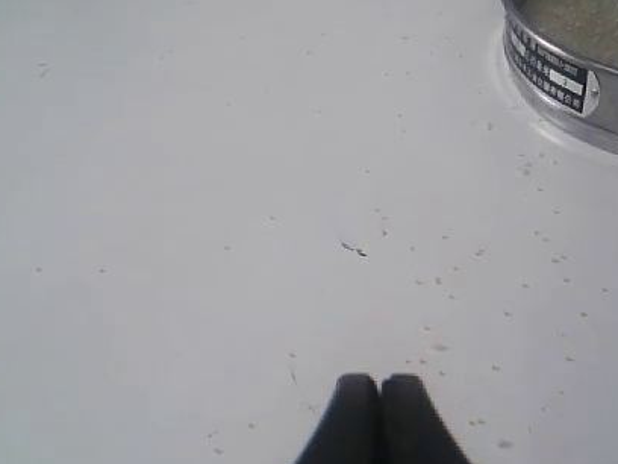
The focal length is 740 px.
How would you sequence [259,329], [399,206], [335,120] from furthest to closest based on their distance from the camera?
[335,120], [399,206], [259,329]

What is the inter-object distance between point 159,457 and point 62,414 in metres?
0.043

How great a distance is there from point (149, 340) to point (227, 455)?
6.5 centimetres

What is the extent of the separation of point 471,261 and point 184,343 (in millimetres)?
122

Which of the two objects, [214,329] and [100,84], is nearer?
[214,329]

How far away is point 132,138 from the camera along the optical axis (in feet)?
1.337

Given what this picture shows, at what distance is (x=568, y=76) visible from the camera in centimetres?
34.1

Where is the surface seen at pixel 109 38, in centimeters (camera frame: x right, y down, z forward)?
(-12.7, -12.4, 49.3)

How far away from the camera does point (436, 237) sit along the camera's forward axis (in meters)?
0.325

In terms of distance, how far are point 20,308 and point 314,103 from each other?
0.601 ft

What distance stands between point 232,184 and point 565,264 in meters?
0.162

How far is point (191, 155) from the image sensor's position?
0.390 m

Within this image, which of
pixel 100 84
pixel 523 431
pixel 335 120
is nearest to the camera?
pixel 523 431

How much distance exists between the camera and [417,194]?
0.347 m

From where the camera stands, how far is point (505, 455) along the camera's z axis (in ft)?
0.803

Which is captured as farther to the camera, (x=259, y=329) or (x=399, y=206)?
(x=399, y=206)

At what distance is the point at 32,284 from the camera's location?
1.092 ft

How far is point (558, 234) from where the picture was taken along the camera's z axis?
0.317 m

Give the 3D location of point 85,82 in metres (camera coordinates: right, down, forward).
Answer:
(-0.132, -0.088, 0.456)

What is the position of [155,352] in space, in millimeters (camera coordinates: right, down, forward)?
(-59, 47, 296)

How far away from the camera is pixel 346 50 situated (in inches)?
17.72

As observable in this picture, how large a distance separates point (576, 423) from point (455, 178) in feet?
0.457
